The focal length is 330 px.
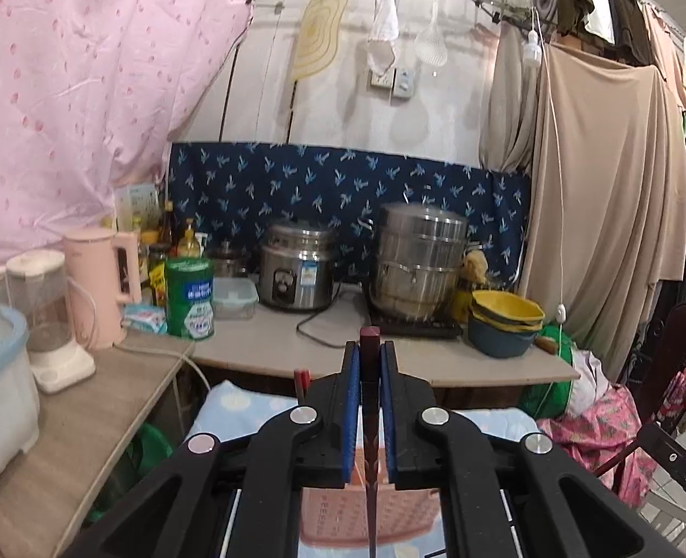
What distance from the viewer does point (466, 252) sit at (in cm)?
107.0

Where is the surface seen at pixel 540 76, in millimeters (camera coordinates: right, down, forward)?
(776, -805, 976)

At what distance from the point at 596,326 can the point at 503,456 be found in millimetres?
1541

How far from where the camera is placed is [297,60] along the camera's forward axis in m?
0.99

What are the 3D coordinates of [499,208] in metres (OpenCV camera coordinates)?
(0.594, -0.265, 1.158)

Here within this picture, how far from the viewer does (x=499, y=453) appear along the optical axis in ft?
0.22

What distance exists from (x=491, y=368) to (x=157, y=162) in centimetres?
131.2

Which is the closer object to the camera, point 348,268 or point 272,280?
point 272,280

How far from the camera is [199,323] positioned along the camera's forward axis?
75.3cm

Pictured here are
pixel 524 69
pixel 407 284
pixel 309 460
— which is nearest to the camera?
pixel 309 460

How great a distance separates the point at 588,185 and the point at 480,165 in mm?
476

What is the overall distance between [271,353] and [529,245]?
39.51 inches

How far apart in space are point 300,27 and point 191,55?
419 millimetres

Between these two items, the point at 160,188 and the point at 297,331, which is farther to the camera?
the point at 160,188

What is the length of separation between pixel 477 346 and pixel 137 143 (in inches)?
49.58

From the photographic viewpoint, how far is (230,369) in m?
0.72

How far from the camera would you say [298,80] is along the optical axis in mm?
1163

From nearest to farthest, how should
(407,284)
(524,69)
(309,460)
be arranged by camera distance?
1. (309,460)
2. (407,284)
3. (524,69)

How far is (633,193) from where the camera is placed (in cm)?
93.2

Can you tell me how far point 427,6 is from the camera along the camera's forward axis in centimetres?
106.2

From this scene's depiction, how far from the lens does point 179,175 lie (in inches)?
45.69

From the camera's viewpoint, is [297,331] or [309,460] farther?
[297,331]

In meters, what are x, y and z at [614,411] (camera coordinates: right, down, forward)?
(0.884, 0.459, 0.771)
